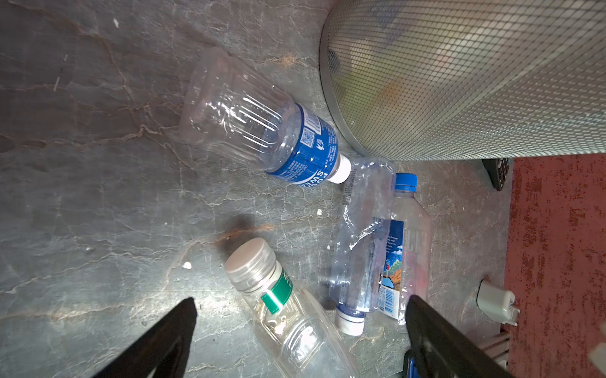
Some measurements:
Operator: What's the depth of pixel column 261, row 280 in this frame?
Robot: Around 16.7 centimeters.
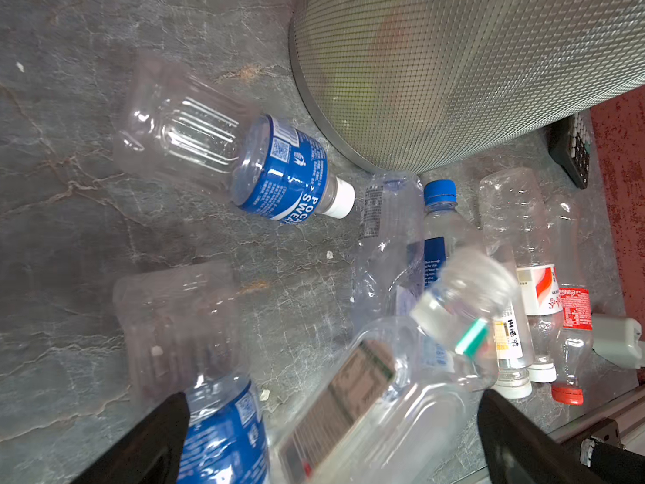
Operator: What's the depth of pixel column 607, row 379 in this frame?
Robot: Around 46.6 centimeters.
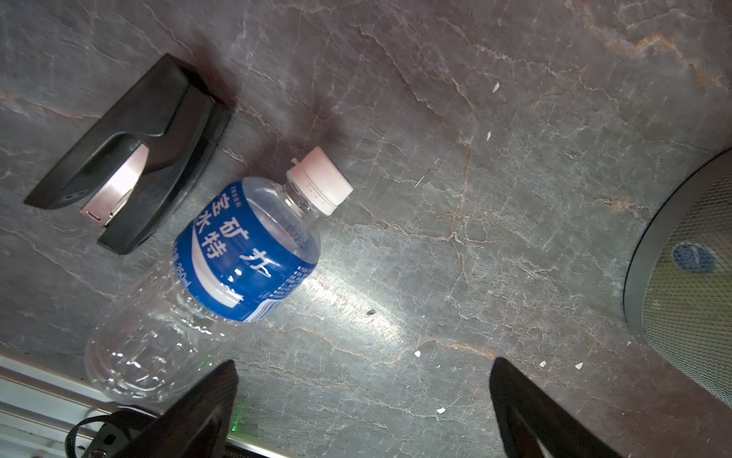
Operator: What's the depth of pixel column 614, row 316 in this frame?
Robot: Around 26.1 centimeters.
